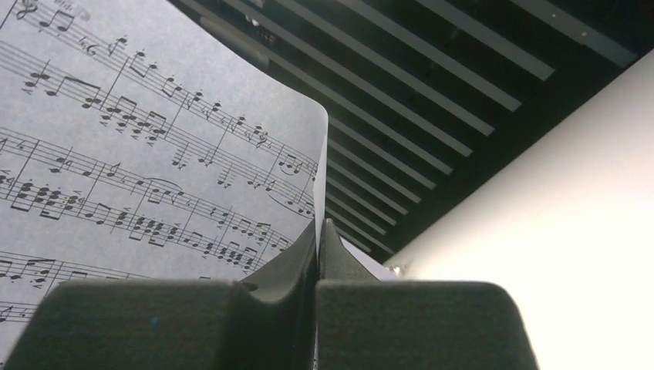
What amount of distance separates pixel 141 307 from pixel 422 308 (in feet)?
0.088

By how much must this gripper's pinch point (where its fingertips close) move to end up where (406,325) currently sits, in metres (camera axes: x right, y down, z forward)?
(0.013, -0.006, -0.118)

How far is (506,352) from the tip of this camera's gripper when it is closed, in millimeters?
122

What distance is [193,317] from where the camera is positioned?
31 mm

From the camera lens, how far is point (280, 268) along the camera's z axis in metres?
0.089

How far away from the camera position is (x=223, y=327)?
0.032 m

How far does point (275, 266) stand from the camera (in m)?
0.090

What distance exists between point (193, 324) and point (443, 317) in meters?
0.023

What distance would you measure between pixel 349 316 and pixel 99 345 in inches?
0.89

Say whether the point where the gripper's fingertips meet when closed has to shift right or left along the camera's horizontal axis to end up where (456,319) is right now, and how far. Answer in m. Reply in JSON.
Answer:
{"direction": "right", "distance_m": 0.017}

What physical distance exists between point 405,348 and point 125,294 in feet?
0.090

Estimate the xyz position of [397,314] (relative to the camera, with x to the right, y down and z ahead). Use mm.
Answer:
(6, 12, 31)

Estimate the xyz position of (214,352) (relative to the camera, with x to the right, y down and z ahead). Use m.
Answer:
(-0.011, 0.015, 0.030)

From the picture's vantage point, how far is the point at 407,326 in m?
0.031

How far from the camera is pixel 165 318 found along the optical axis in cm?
3.1

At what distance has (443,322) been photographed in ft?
0.101

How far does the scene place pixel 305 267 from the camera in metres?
0.088

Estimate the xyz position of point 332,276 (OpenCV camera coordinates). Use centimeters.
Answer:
(0.0, 2.3, 8.2)

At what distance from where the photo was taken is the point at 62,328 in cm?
3.1
